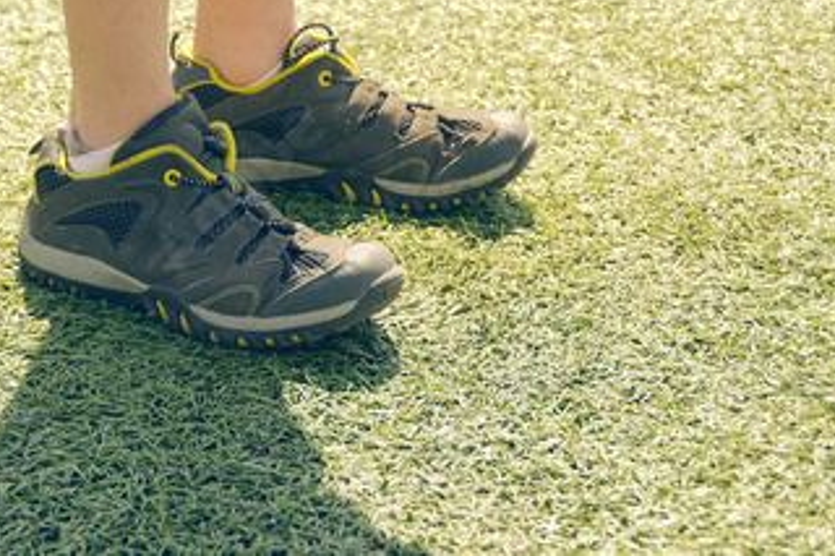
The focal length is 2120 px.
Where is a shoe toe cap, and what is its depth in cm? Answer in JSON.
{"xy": [345, 280], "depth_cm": 138.4}
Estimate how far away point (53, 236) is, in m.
1.429
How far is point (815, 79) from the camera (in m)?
1.710
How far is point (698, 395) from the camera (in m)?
1.369
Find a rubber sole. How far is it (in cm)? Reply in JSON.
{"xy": [217, 332], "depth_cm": 139.7}
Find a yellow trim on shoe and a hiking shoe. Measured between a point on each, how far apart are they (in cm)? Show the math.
Yellow trim on shoe: at (267, 82), depth: about 152.8 cm
Hiking shoe: at (197, 241), depth: about 140.7 cm
Offset across the image: about 11.6 cm
Depth offset = 152.8 - 140.7 = 12.1 cm
Distance = sqrt(offset across the image^2 + depth offset^2) = sqrt(11.6^2 + 12.1^2) = 16.8 cm
